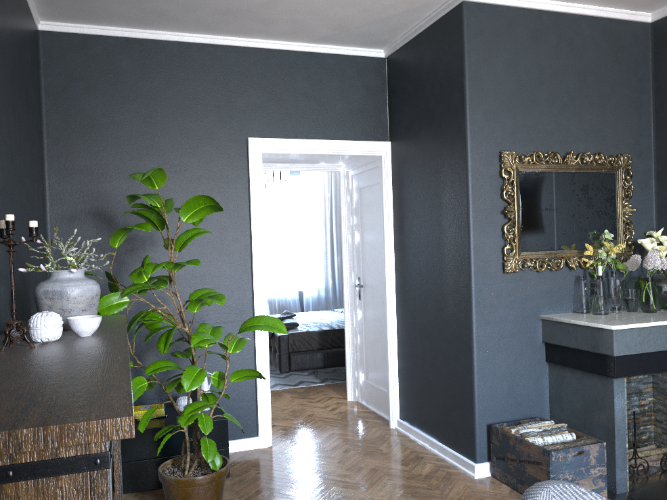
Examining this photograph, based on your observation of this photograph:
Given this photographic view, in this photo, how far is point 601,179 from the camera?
4038 millimetres

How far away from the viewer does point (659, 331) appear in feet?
11.3

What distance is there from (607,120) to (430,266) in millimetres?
1540

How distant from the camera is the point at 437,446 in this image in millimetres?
4134

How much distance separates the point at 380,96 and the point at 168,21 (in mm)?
1682

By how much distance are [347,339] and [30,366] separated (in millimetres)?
4229

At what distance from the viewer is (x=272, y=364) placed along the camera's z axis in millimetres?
6559

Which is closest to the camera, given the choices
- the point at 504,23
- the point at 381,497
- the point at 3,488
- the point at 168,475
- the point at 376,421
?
the point at 3,488

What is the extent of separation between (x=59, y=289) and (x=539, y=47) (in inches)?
127

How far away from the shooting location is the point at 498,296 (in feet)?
12.4

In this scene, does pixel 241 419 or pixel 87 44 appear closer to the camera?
pixel 87 44

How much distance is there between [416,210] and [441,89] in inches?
34.3

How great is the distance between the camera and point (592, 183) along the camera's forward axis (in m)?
4.01

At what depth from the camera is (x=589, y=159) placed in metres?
3.98

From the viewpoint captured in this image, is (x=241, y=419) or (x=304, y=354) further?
(x=304, y=354)

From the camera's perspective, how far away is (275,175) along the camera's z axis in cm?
912

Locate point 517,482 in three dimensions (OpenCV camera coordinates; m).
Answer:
(1.06, 1.35, 3.47)

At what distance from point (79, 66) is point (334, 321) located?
3956mm

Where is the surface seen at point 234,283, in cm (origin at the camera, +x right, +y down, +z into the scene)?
(-72, 25, 437)

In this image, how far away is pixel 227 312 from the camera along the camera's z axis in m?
4.35

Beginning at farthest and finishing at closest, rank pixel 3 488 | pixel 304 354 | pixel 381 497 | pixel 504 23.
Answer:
pixel 304 354 → pixel 504 23 → pixel 381 497 → pixel 3 488

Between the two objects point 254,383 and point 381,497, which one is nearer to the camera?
point 381,497

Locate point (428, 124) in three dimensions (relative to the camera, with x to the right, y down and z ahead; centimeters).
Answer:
(66, -87, 416)
